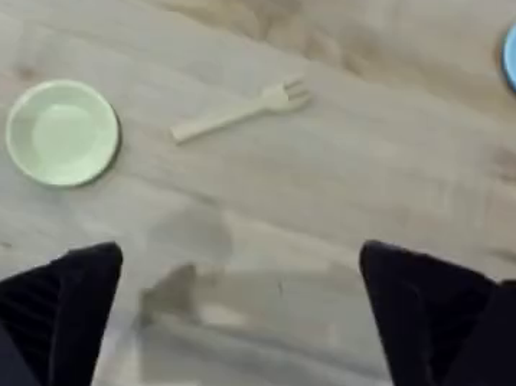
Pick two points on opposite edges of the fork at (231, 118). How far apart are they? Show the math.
Physical size ≈ 11.2 cm
Endpoints: (174, 142), (306, 88)
Apparent size = √((306 − 174)² + (142 − 88)²) = 143 px
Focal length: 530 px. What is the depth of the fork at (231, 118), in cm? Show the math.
Depth = focal length × physical size ÷ apparent size = 530 × 11.2 ÷ 143 = 41.5 cm
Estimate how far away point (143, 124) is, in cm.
40.1
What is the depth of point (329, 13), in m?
0.424
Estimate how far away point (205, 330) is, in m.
0.386
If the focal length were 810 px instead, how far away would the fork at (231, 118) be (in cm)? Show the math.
Depth = focal length × physical size ÷ apparent size = 810 × 11.2 ÷ 143 = 63.4 cm
